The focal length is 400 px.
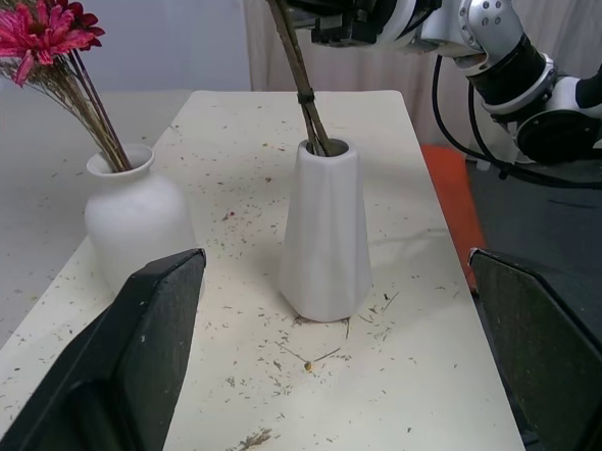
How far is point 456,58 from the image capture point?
358 mm

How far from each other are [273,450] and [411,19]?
0.986 feet

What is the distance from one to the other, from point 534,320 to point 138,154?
27.3 centimetres

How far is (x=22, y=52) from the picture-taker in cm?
23.7

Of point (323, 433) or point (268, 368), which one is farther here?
point (268, 368)

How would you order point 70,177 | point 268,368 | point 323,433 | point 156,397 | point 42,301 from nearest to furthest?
point 156,397
point 323,433
point 268,368
point 42,301
point 70,177

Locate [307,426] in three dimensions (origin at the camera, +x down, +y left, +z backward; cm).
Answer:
(12.9, -0.4, -25.6)

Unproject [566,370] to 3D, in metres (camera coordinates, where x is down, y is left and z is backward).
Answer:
(0.025, -0.045, -0.067)

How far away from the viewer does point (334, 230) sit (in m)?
0.27

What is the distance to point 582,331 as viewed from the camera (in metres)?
0.06

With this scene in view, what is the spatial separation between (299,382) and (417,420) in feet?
0.27

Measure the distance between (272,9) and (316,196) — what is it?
110 mm

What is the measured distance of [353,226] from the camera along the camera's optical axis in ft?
0.91

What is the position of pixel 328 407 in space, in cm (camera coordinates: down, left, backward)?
(12.2, -1.8, -26.6)

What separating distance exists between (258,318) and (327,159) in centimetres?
14.7

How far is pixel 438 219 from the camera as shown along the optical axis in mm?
430

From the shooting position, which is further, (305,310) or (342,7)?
(305,310)

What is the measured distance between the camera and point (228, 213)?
438 mm

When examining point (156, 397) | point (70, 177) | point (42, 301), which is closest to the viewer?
point (156, 397)

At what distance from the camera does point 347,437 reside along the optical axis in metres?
0.25

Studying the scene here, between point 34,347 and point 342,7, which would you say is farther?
point 34,347

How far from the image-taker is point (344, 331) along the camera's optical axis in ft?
1.03

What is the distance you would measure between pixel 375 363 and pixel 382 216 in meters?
0.18
